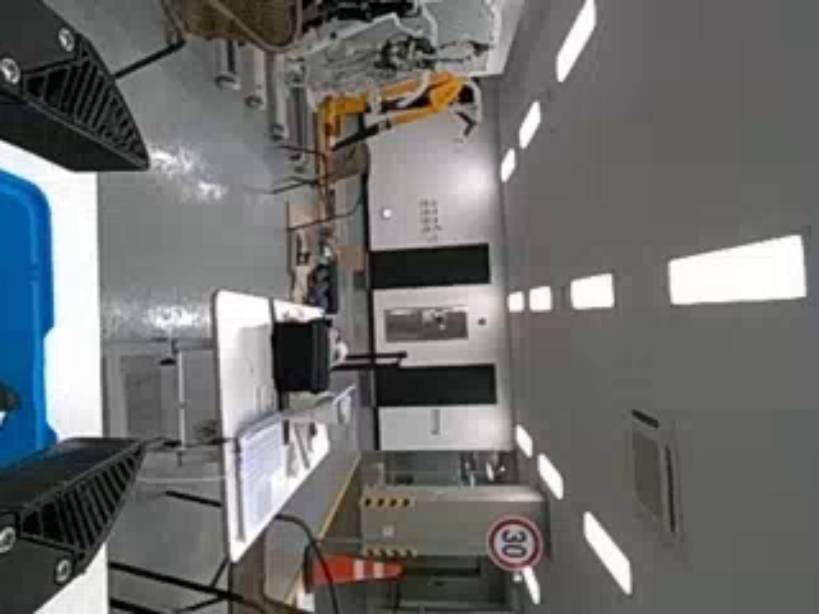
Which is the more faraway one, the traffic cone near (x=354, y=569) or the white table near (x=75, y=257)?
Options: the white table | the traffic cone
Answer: the traffic cone
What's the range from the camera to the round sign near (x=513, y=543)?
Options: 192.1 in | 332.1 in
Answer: 192.1 in
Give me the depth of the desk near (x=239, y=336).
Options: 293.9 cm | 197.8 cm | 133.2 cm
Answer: 133.2 cm
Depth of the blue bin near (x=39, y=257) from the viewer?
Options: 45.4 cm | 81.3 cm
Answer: 45.4 cm
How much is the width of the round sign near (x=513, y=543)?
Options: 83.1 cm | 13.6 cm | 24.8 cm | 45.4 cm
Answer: 45.4 cm
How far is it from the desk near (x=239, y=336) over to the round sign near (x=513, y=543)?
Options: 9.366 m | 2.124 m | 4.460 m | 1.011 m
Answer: 4.460 m
